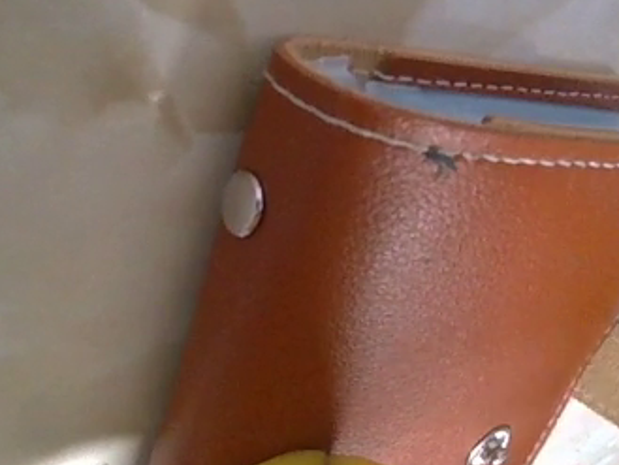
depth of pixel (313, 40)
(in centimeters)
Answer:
Roughly 7.4 centimeters from the viewpoint.
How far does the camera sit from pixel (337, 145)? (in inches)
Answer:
I'd say 2.7 inches.
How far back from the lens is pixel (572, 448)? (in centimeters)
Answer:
About 21.5 centimeters from the camera.
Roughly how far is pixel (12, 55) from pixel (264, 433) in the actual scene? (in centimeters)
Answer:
My estimate is 4.9 centimeters.
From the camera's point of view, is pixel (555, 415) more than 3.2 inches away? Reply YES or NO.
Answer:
YES
